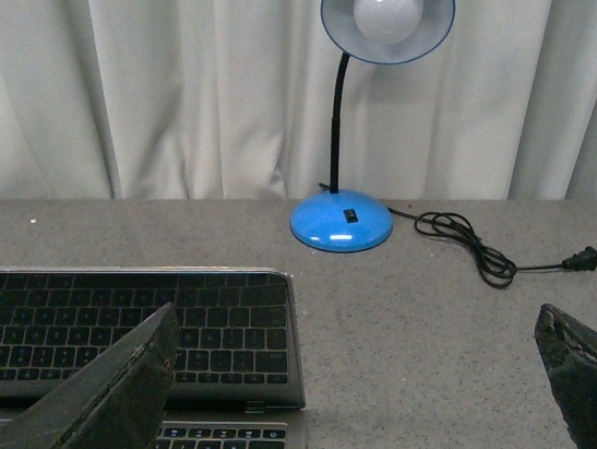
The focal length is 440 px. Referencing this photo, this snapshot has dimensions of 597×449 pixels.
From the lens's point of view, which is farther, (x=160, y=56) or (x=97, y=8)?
(x=160, y=56)

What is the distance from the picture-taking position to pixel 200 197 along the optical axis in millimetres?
686

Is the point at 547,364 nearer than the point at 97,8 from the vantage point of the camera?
Yes

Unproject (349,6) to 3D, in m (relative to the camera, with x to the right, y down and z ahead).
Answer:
(0.047, -0.198, 0.388)

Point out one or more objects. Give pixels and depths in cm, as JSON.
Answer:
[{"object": "blue desk lamp", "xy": [378, 15], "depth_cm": 36.4}]

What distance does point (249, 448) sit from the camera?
0.324 meters

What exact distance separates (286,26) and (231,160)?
196 mm

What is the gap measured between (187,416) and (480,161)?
0.518 m

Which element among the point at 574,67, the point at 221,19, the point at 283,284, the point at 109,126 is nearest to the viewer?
the point at 283,284

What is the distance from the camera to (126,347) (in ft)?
0.265

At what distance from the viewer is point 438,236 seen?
0.562 metres

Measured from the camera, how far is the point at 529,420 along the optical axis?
344 millimetres

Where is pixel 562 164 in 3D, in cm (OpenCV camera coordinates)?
(39.2, -8.9, 62.7)

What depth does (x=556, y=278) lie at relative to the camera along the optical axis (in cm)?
49.2

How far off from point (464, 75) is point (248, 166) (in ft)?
1.069

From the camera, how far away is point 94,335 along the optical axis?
230mm

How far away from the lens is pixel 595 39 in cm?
53.9

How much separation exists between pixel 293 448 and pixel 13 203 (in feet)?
1.968
